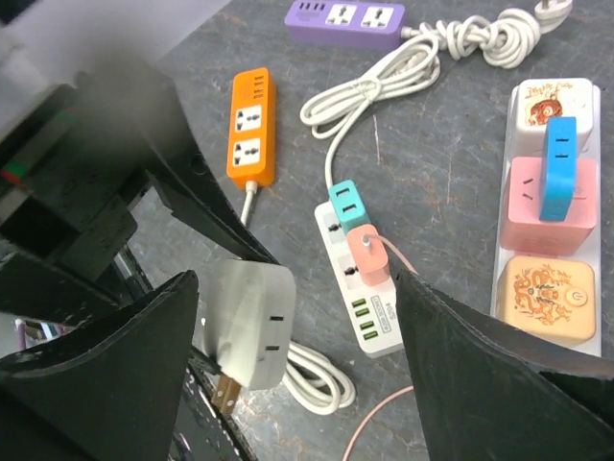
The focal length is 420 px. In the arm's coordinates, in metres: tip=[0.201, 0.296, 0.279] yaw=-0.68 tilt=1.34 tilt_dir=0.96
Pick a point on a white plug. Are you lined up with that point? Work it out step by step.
White plug: pixel (252, 288)
Going straight down, the gripper lands at: (376, 370)
Gap right in the image ≈ -0.028 m
Gap up in the image ≈ 0.008 m
Image right, in the arm's axes = (cos(yaw), sin(yaw)) = (cos(-0.68), sin(-0.68)) = (0.778, -0.629)
Image up, in the arm's axes = (-sin(yaw), cos(yaw)) = (0.629, 0.778)
Move = gap right · image right + gap up · image up = -0.028 · (0.778, -0.629) + 0.008 · (0.629, 0.778) = (-0.017, 0.024) m
Goal = tip + move = (0.201, 0.296) + (-0.017, 0.024) = (0.184, 0.320) m
Distance to move = √((-0.017)² + 0.024²) = 0.029 m
Lined up (within 0.02 m)? 0.029 ≥ 0.02, so no
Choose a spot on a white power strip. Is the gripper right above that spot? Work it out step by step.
White power strip: pixel (368, 300)
Going straight down, the gripper lands at: (376, 370)
Gap right in the image ≈ 0.001 m
Gap up in the image ≈ 0.057 m
Image right, in the arm's axes = (cos(yaw), sin(yaw)) = (cos(-0.68), sin(-0.68)) = (0.778, -0.629)
Image up, in the arm's axes = (-sin(yaw), cos(yaw)) = (0.629, 0.778)
Move = gap right · image right + gap up · image up = 0.001 · (0.778, -0.629) + 0.057 · (0.629, 0.778) = (0.037, 0.044) m
Goal = tip + move = (0.201, 0.296) + (0.037, 0.044) = (0.238, 0.340) m
Distance to move = √(0.037² + 0.044²) = 0.057 m
Lined up (within 0.02 m)? 0.057 ≥ 0.02, so no
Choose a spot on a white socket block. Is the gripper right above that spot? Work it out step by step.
White socket block: pixel (549, 98)
Going straight down, the gripper lands at: (376, 370)
Gap right in the image ≈ 0.171 m
Gap up in the image ≈ 0.202 m
Image right, in the arm's axes = (cos(yaw), sin(yaw)) = (cos(-0.68), sin(-0.68)) = (0.778, -0.629)
Image up, in the arm's axes = (-sin(yaw), cos(yaw)) = (0.629, 0.778)
Move = gap right · image right + gap up · image up = 0.171 · (0.778, -0.629) + 0.202 · (0.629, 0.778) = (0.260, 0.050) m
Goal = tip + move = (0.201, 0.296) + (0.260, 0.050) = (0.461, 0.346) m
Distance to move = √(0.260² + 0.050²) = 0.265 m
Lined up (within 0.02 m)? 0.265 ≥ 0.02, so no
